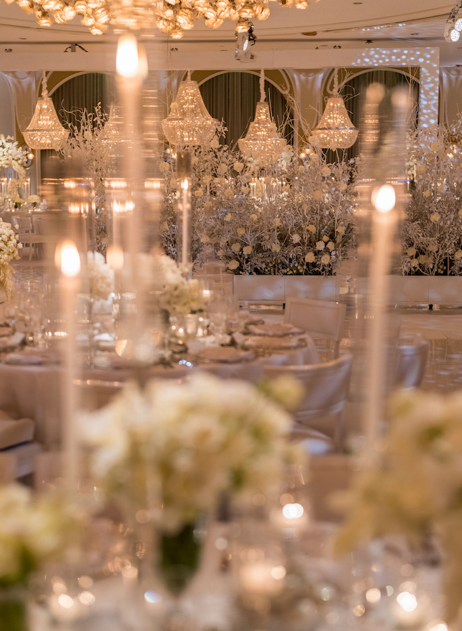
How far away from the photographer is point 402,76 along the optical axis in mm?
14125

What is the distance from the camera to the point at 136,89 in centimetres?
72

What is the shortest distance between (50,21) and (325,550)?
5.03 meters

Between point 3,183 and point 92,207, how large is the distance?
26.5 ft

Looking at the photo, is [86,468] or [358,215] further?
[358,215]

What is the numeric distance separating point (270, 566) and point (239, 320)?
2267 mm

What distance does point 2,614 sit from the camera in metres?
0.66

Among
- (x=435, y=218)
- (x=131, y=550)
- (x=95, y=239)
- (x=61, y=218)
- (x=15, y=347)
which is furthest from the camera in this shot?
(x=95, y=239)

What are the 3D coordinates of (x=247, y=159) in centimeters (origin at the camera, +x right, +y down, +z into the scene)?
(20, -192, 800)

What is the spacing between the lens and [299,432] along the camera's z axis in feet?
8.09

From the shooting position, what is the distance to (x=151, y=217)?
110 cm

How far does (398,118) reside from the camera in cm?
661

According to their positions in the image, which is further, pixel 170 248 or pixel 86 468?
pixel 170 248

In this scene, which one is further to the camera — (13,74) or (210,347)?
(13,74)

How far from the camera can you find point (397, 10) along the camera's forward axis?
9609 millimetres

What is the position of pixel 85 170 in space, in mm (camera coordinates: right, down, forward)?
(-1820, -1807, 8109)

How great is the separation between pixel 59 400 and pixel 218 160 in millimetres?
5965

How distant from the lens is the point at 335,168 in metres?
7.00

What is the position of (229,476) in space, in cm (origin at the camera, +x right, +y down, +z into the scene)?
(0, 18, 74)

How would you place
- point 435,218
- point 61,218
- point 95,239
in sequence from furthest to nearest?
point 95,239 > point 435,218 > point 61,218

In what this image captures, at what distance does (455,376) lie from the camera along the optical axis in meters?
4.61

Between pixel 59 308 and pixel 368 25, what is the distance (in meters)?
9.67

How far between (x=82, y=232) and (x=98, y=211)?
4.32 metres
